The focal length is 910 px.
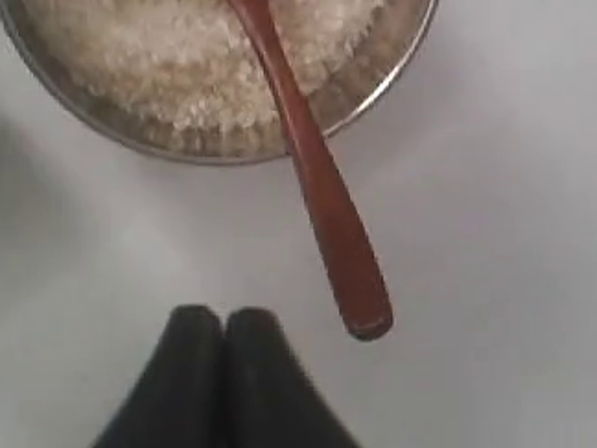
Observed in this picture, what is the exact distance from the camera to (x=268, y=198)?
340mm

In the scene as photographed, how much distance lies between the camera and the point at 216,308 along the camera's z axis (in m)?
0.341

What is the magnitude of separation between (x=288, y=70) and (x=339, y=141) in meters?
0.087

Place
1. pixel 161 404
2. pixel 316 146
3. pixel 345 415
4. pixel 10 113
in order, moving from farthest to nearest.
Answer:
pixel 345 415
pixel 10 113
pixel 316 146
pixel 161 404

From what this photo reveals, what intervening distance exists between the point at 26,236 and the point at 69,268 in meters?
0.019

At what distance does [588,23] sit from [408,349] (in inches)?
5.83

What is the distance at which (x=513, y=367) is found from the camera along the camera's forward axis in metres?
0.389

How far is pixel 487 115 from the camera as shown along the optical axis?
0.363 metres

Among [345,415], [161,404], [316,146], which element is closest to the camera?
[161,404]

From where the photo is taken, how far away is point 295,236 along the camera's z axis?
0.346 meters

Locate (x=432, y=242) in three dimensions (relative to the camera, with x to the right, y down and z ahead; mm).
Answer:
(52, 7, 365)

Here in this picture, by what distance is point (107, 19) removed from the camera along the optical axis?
26.1cm

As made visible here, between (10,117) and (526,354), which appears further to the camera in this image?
(526,354)

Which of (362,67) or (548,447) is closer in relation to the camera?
(362,67)

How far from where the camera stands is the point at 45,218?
315 millimetres

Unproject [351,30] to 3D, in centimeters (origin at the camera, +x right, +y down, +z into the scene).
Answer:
(1.7, -6.2, 28.8)

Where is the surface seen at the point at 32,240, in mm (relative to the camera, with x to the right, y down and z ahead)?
(-94, 6, 315)

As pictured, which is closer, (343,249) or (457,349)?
(343,249)

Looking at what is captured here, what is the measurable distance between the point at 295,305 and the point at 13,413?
111 millimetres

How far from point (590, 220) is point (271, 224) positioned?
0.136 m

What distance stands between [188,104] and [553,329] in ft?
0.646

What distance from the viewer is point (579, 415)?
404 mm

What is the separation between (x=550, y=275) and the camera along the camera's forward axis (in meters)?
0.385
